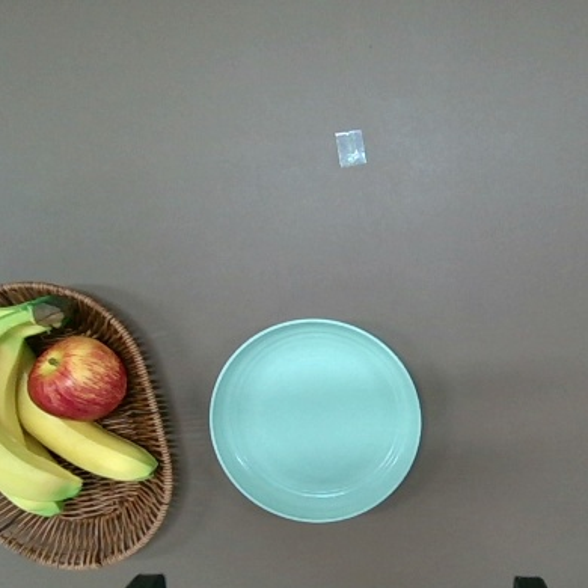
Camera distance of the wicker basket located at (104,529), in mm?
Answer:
581 mm.
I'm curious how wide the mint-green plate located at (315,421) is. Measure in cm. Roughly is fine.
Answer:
20 cm.
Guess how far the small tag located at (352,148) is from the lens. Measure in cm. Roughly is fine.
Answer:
52 cm.
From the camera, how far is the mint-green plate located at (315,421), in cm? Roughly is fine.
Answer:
57 cm.
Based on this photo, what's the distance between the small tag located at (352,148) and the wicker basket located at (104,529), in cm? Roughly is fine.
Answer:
44 cm.
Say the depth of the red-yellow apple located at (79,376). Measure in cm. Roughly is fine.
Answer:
49 cm.
